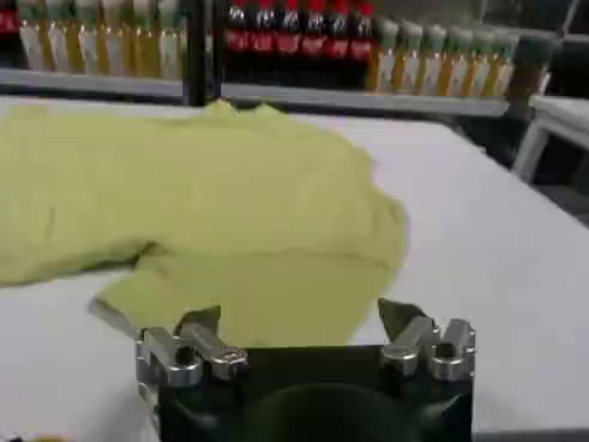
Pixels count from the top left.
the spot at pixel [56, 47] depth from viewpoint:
105.3 centimeters
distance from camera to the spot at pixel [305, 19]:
102.0 centimeters
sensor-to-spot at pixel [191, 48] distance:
101.5 centimeters
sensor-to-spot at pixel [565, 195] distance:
205.4 centimeters
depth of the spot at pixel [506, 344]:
24.0 centimeters
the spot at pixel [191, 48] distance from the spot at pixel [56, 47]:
37.2 centimeters
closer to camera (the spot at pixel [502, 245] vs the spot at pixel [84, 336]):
the spot at pixel [84, 336]
